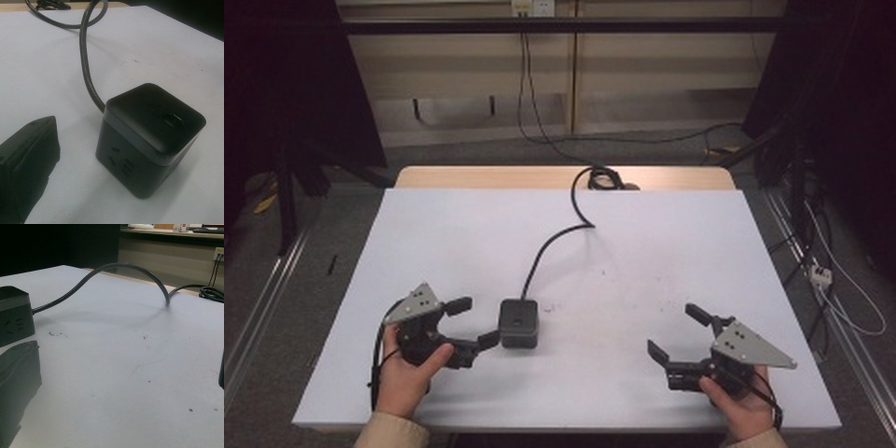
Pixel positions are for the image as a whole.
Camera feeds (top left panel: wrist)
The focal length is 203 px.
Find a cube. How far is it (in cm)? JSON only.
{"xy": [147, 137], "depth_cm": 12.3}
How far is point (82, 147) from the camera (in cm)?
17.8
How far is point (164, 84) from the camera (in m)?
0.29
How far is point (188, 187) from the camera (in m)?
0.17
